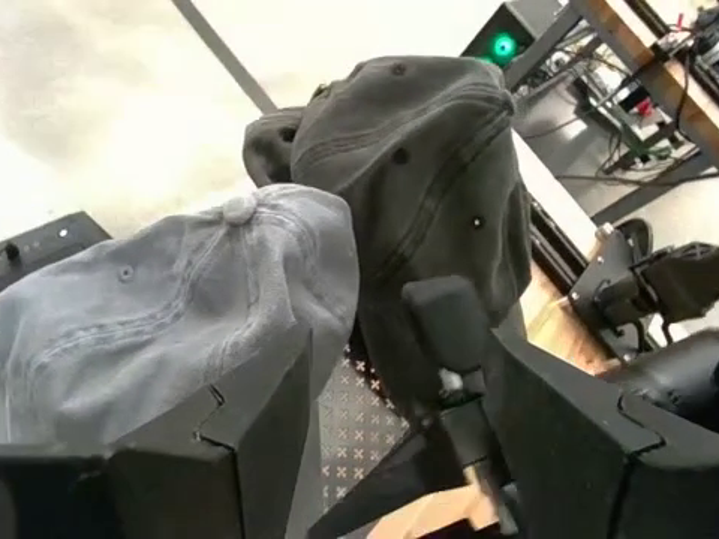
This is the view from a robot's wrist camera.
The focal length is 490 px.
> So how far away from us is the point at (6, 333) in this picture?
The camera is 22.3 cm from the point at (6, 333).
> How do the faded denim hat at (176, 324) and the point at (592, 60) compare, which is closer to the camera?
The faded denim hat at (176, 324) is closer to the camera.
> Camera distance of the point at (683, 250)?
Approximately 55.5 cm.
> How far from the camera would you say the point at (48, 83) is?
I'd estimate 138.9 cm.
> Distance from camera to the point at (331, 160): does it exceed 60 cm? Answer yes or no.
No
> What's the depth to the point at (553, 234)?
I'd estimate 72.6 cm.
